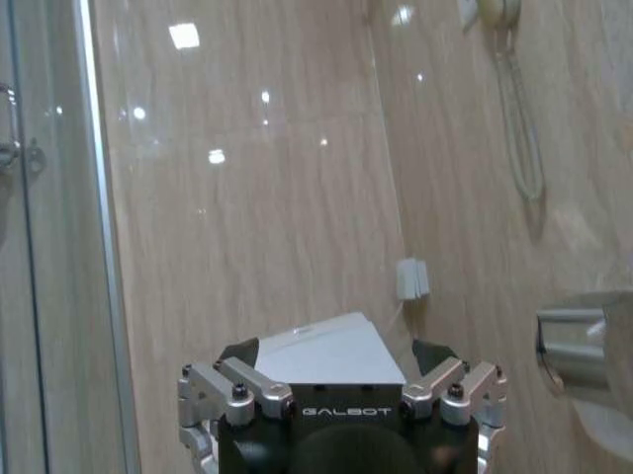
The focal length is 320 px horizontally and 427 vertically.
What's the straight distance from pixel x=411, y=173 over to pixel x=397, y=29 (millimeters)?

404 millimeters

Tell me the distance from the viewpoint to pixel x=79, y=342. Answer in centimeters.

106.1 centimeters

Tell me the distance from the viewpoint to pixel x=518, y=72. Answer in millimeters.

695 millimeters

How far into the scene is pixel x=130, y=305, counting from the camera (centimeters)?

111.1 centimeters

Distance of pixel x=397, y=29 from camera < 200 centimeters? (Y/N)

Y

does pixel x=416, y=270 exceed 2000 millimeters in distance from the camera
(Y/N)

N

